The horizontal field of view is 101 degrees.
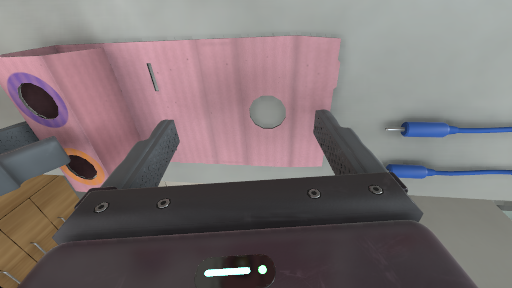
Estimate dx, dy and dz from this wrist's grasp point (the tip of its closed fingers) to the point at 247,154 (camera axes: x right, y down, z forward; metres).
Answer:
(-0.001, 0.024, 0.051)

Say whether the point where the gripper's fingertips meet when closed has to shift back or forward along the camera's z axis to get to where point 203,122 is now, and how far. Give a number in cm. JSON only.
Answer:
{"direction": "forward", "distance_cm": 3.7}

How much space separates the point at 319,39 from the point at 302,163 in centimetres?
11.1

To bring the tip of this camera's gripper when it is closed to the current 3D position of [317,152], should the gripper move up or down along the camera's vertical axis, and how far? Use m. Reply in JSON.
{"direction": "down", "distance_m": 0.022}

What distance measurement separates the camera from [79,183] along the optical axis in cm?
19.5

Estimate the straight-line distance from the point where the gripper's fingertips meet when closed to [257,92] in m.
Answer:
0.034

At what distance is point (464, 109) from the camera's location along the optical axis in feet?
0.542

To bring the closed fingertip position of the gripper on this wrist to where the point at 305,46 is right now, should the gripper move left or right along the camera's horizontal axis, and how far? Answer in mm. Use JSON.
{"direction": "right", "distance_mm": 44}

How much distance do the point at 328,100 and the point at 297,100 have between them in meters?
0.025

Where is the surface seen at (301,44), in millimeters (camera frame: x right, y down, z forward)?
(33, -72, 153)

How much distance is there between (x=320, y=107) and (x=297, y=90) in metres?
0.024

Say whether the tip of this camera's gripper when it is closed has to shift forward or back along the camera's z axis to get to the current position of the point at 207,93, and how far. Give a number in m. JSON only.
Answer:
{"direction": "forward", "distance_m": 0.021}

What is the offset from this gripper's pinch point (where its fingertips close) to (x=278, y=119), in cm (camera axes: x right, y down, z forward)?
(2.8, -0.8, 2.8)

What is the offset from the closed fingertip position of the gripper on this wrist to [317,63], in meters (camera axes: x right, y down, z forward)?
(0.054, -0.046, -0.004)

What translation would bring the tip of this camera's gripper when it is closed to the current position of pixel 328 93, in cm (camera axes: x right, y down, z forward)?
(6.6, -2.7, 0.7)

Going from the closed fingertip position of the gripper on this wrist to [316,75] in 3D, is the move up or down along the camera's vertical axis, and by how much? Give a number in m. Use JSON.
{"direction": "up", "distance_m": 0.039}

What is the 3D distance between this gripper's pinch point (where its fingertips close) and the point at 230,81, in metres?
0.042

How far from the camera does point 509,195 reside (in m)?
0.203

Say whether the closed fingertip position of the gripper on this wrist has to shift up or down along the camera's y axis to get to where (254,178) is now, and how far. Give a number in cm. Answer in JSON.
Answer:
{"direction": "down", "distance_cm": 5.2}

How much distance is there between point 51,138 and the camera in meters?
0.148
